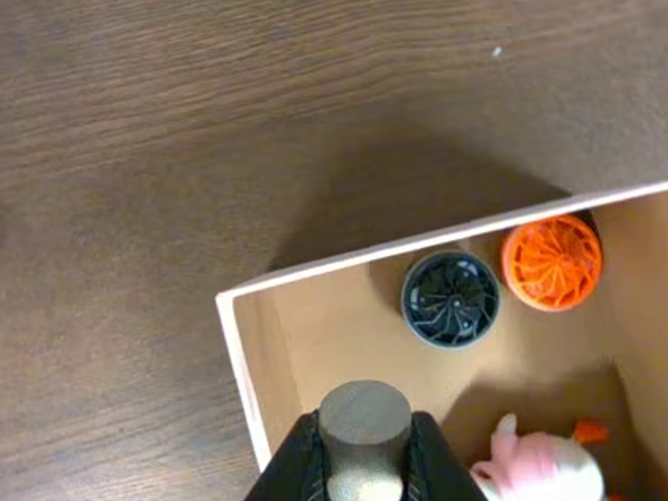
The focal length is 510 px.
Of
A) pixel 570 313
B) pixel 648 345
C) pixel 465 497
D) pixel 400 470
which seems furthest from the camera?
pixel 570 313

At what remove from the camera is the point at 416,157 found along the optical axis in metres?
0.290

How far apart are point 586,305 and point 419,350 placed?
101 millimetres

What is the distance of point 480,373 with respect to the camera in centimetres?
29.0

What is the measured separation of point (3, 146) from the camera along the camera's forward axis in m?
0.301

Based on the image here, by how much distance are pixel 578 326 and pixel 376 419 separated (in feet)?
0.803

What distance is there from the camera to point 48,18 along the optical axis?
298 millimetres

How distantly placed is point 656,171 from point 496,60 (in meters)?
0.113

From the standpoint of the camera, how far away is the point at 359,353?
0.293m

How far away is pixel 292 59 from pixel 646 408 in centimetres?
27.3

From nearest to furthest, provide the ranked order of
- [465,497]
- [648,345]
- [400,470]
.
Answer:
[465,497]
[400,470]
[648,345]

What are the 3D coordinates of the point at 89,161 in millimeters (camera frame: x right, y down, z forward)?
(-137, -50, 299)

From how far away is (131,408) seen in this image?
301 millimetres

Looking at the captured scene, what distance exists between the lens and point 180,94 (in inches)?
11.63

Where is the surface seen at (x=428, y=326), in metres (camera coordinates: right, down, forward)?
(0.050, 0.040, 0.265)

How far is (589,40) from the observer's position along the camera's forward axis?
283mm

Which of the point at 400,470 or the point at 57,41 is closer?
the point at 400,470

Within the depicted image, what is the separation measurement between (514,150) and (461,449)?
0.576 ft

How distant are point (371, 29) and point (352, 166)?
7.8 centimetres

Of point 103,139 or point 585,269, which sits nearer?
point 585,269

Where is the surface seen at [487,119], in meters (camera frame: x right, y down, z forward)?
(0.088, -0.075, 0.287)

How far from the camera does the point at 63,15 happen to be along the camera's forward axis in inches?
11.70
